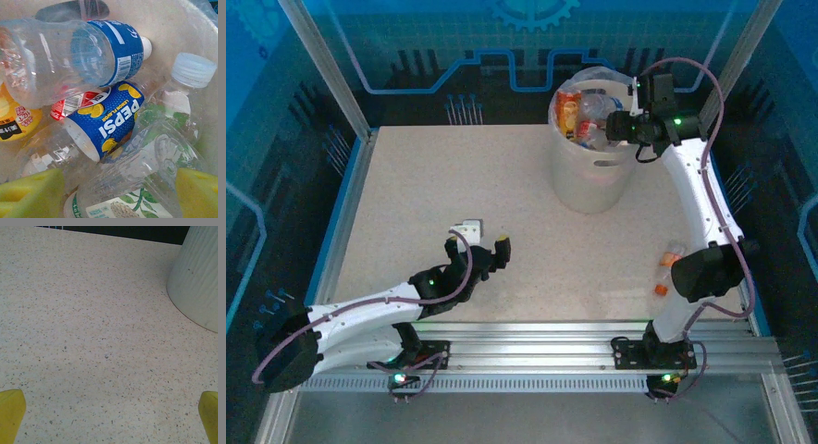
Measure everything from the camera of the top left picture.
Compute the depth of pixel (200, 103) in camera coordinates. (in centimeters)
14.5 centimeters

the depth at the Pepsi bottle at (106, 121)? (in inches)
6.6 inches

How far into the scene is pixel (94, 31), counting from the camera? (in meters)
0.152 meters

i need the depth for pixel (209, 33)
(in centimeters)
13.8 centimeters

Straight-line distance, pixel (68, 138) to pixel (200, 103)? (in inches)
4.6 inches

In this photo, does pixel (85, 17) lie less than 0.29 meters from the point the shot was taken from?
yes

